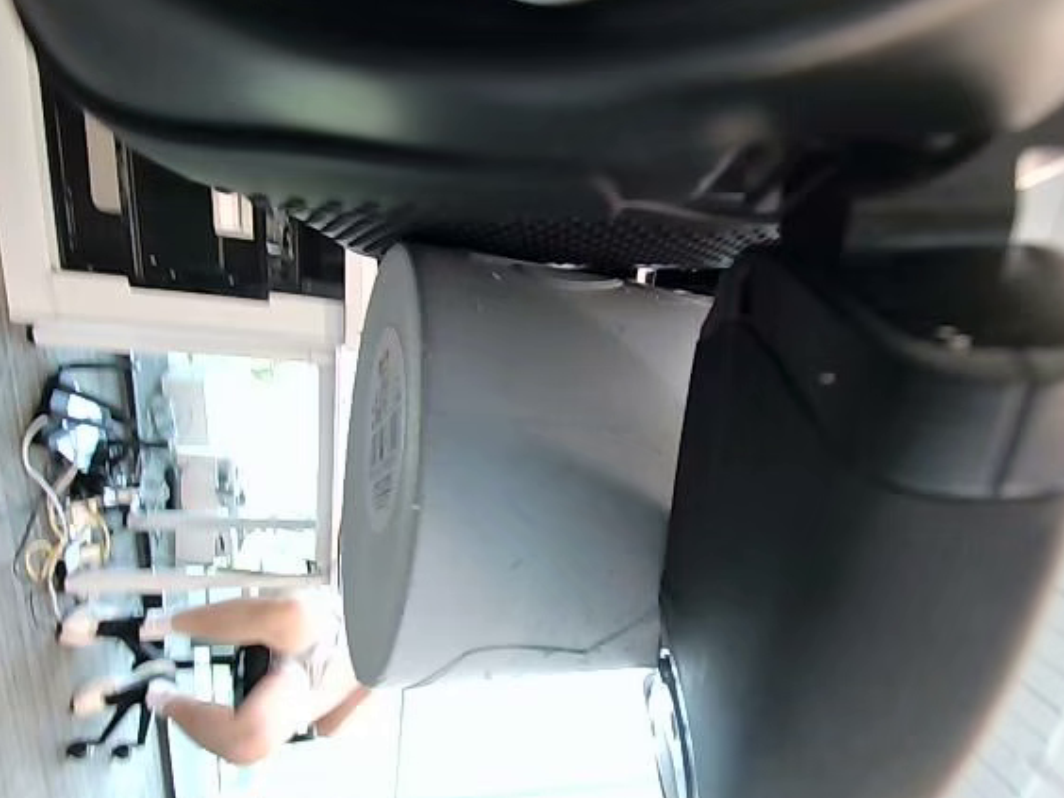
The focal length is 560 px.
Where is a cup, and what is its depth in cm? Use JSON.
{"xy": [521, 491], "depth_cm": 6.7}
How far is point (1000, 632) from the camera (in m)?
0.048
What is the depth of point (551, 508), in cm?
6.8
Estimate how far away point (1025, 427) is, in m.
0.041
